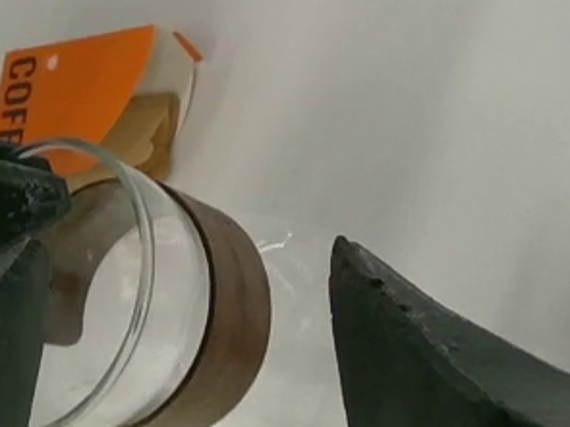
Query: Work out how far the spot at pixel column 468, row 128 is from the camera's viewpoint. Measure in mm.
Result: 460 mm.
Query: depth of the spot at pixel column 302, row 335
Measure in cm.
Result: 46.3 cm.
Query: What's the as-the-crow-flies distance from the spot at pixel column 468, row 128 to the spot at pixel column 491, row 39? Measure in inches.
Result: 2.3 in.
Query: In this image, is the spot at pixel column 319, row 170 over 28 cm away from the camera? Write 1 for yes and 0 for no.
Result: 1
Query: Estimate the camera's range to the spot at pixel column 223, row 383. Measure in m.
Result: 0.193 m.
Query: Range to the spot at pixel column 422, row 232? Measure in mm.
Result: 455 mm.
